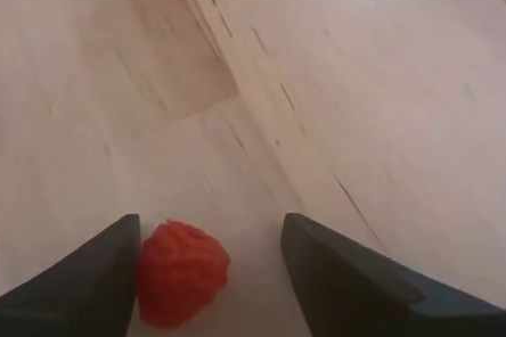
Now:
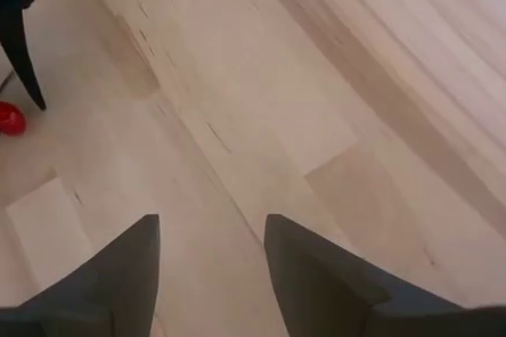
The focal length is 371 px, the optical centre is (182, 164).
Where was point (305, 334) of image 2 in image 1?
on the gripper
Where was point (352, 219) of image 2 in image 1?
out of view
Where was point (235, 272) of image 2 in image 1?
out of view
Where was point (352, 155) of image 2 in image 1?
out of view
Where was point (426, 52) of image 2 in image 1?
out of view
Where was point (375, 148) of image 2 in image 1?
out of view
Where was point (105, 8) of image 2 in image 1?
out of view
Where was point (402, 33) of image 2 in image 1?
out of view
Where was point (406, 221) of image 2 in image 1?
out of view
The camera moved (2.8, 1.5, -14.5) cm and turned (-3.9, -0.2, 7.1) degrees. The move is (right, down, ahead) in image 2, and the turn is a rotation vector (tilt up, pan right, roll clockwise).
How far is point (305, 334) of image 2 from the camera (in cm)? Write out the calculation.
In image 1: it moves with the camera, so can't triangulate
Estimated depth ≈ 8.1 cm
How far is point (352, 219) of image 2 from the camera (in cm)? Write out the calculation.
In image 1: out of view, so can't triangulate
Estimated depth ≈ 23.2 cm
